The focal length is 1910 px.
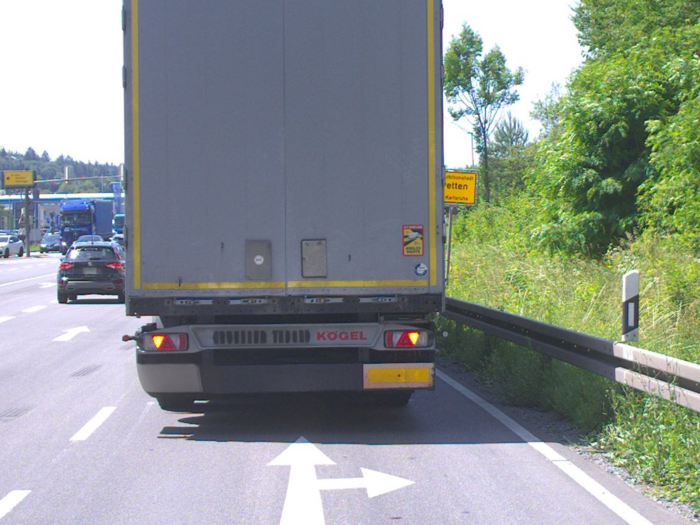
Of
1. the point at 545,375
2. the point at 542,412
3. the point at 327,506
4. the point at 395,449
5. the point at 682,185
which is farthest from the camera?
the point at 682,185

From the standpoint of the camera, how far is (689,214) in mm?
32710

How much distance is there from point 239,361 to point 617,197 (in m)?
21.7

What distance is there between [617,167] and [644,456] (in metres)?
24.6

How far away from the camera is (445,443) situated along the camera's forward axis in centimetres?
1481

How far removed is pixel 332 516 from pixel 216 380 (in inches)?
174

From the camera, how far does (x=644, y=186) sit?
37047 millimetres

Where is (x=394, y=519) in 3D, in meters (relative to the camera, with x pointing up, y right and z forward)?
(-1.42, 0.24, 10.62)

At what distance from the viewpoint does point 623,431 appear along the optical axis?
14.5 meters

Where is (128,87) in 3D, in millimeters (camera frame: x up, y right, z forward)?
(1362, -1743, 15039)

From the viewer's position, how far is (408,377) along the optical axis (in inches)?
602

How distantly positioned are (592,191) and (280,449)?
79.1 ft

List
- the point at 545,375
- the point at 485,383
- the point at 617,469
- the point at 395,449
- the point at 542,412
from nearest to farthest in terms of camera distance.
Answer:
the point at 617,469 → the point at 395,449 → the point at 542,412 → the point at 545,375 → the point at 485,383

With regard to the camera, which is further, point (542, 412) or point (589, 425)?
point (542, 412)

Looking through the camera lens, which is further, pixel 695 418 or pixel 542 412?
pixel 542 412

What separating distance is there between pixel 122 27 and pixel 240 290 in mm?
2279

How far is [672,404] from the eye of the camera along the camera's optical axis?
41.0 feet

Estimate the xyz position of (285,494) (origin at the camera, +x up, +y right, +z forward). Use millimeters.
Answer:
(-1418, -399, 11791)

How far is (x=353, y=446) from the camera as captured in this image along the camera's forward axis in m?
14.7

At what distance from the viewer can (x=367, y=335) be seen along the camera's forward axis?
605 inches

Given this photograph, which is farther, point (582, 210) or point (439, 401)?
point (582, 210)

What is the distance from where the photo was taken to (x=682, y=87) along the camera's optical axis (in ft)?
121

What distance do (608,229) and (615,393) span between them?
71.9 feet
